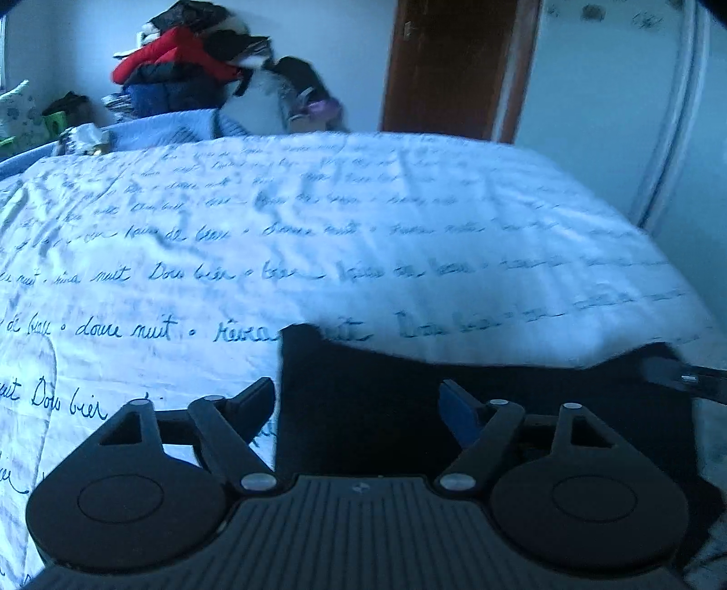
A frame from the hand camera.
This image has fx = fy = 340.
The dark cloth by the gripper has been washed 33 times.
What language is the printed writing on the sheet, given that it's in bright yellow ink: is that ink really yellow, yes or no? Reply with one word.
No
Compared with the spot at (329, 231), is the spot at (412, 306) farther from the camera?
No.
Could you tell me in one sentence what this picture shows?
A black gripper is over a dark piece of cloth on a bed with a script-printed sheet, with a pile of clothes and a door in the background.
The bed located at (318, 227) is it farther from camera than the spot located at (363, 412)?
Yes.
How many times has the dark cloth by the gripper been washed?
The dark cloth has been washed 33 times.
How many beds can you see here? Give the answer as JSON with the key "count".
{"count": 1}
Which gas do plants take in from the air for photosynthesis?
Plants take in carbon dioxide for photosynthesis.
